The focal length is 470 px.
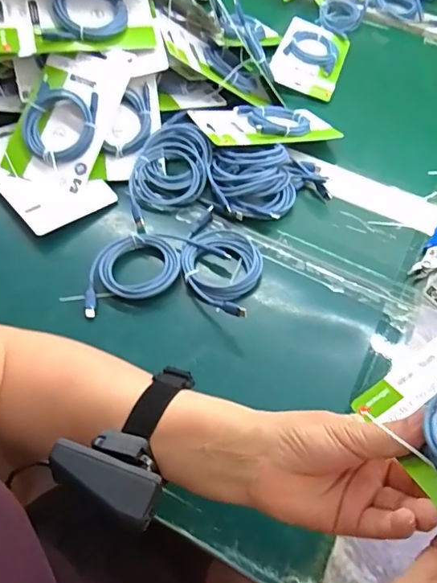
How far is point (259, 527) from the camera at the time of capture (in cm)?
35.5

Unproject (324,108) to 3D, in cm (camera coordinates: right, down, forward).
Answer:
(15.6, -26.4, 68.0)

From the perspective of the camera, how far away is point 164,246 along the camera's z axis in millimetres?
508

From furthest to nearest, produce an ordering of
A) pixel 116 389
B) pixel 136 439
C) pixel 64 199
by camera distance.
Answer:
pixel 64 199
pixel 116 389
pixel 136 439

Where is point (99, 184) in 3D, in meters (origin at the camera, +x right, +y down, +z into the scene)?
(-0.137, -0.123, 0.557)

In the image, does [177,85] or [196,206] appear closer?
[196,206]

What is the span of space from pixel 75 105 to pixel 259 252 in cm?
27.4

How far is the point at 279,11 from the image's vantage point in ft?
2.84

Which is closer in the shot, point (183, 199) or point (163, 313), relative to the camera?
point (163, 313)

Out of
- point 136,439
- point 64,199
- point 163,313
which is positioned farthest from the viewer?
point 64,199

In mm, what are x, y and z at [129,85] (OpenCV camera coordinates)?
(-104, -243, 573)

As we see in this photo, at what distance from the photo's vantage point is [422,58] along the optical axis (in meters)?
0.76

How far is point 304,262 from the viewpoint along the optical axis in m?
0.50

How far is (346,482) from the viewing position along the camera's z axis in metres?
0.28

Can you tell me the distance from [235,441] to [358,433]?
76 mm

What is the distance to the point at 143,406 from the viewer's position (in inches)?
12.43

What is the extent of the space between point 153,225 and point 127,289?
102 mm

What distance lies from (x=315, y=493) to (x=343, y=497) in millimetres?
18

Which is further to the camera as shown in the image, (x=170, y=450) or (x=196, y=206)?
(x=196, y=206)

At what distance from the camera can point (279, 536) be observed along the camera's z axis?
35.0cm

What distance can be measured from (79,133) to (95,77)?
0.07 metres

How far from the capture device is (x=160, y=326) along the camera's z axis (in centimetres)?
46.4

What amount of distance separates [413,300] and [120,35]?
45.0 cm
